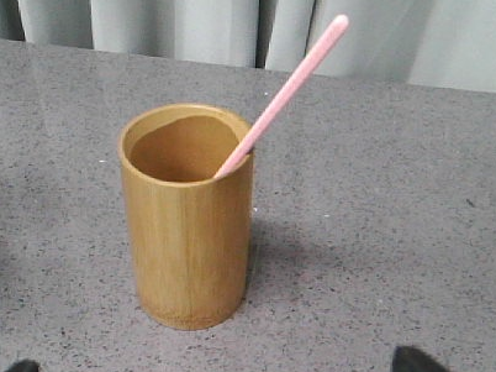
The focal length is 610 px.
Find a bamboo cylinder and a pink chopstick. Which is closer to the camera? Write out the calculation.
Bamboo cylinder: at (189, 221), depth ~ 33.9 cm
Pink chopstick: at (337, 27), depth ~ 28.0 cm
Compare the depths: 28.0 < 33.9
Answer: pink chopstick
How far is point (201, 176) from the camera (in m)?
0.41
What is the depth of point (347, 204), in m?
0.51
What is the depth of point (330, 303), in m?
0.43
